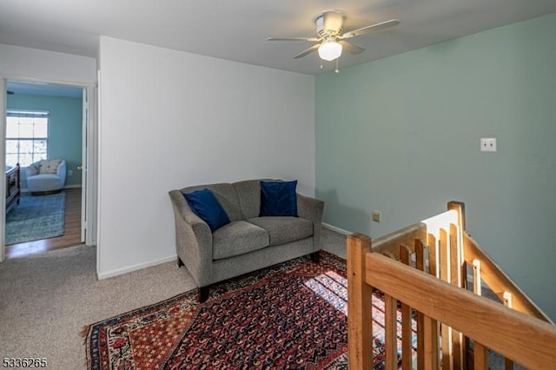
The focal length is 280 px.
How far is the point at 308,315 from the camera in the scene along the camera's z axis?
2.11 metres

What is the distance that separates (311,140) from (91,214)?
10.4ft

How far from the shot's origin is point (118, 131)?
2.73m

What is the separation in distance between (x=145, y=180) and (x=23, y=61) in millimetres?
1899

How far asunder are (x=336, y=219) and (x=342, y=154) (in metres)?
0.95

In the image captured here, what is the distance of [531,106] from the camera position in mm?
2236

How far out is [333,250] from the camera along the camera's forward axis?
3389 millimetres

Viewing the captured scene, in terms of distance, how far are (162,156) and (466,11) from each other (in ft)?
9.80

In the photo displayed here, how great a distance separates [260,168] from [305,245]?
1.31m

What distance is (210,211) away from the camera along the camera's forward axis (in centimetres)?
265

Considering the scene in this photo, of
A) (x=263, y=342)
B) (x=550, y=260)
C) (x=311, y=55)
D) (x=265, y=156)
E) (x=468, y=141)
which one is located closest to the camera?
(x=263, y=342)

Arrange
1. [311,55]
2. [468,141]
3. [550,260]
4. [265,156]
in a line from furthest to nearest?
[265,156] > [311,55] > [468,141] > [550,260]

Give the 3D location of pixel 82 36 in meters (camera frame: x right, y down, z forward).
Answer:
(-1.84, -1.41, 2.64)

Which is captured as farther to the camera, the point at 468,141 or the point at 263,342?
the point at 468,141

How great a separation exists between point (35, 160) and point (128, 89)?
6564 millimetres

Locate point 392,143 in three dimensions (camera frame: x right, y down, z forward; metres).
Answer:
(1.33, -0.48, 3.25)

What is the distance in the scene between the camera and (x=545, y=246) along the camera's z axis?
224cm

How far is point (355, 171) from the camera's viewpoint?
146 inches

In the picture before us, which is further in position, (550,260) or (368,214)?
(368,214)

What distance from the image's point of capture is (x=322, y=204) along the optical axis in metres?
2.94

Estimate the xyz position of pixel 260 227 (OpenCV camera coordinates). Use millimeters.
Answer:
(-172, 415, 2695)

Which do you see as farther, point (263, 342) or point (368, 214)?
point (368, 214)

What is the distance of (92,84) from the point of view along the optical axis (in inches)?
135
